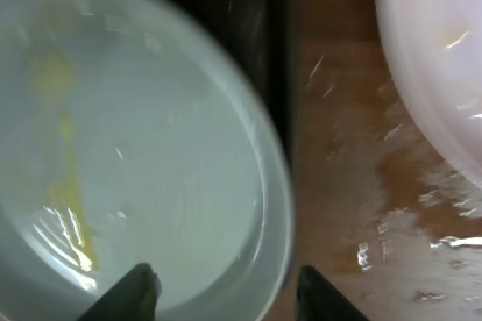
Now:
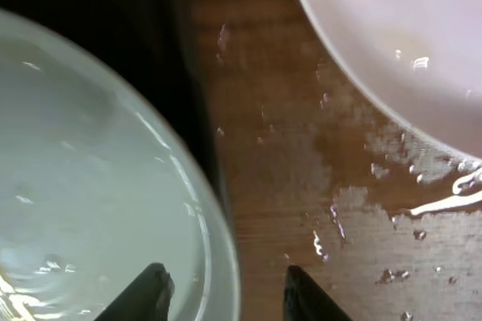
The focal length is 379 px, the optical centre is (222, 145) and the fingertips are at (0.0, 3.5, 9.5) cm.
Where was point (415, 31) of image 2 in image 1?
[481, 89]
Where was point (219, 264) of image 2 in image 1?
[272, 243]
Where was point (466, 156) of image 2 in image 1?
out of view
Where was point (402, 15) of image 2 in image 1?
[470, 76]
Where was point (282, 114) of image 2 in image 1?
[352, 140]
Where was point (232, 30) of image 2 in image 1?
[324, 67]
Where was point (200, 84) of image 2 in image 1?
[293, 98]
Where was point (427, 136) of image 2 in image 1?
[478, 178]
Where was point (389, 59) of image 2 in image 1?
[452, 110]
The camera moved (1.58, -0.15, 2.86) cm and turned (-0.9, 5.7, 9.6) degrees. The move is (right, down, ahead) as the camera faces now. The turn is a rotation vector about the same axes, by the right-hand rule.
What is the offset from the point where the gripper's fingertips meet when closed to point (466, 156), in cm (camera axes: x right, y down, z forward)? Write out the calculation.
In image 1: out of view, so can't triangulate
Depth: about 11.0 cm
Right of the camera = (x - centre x) * depth / focal length = (466 - 222) * 11.0 / 379 = 7.1 cm
Down from the camera = (y - centre y) * depth / focal length = (156 - 145) * 11.0 / 379 = 0.3 cm
Offset = (right, down, depth) - fingertips = (7.1, 0.3, 11.0) - (0.0, 3.5, 9.5) = (7.1, -3.2, 1.5) cm
Would the fingertips close on that exact spot? no
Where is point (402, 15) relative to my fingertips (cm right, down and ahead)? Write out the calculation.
In image 1: (470, 76)
Lens distortion: small
Corrected for the turn = (470, 76) rotated by (0.9, -5.7, -9.6) degrees = (406, 39)
Disparity in y = 39 - 15 = 24 px
Pixels from centre = 39 - 145 = -106 px
Depth = (focal length * move down - pixels from centre * move ahead) / disparity = (379 * (-0.15) - (-106) * 2.86) / 24 = (-56.85 - (-303.16)) / 24 = 246.31 / 24 = 10.3 cm
Right of the camera = (x - centre x) * depth / focal length = (402 - 222) * 10.3 / 379 = 4.9 cm
Down from the camera = (y - centre y) * depth / focal length = (15 - 145) * 10.3 / 379 = -3.5 cm
Offset = (right, down, depth) - fingertips = (4.9, -3.5, 10.3) - (0.0, 3.5, 9.5) = (4.9, -7.0, 0.8) cm
Would the fingertips close on that exact spot? no
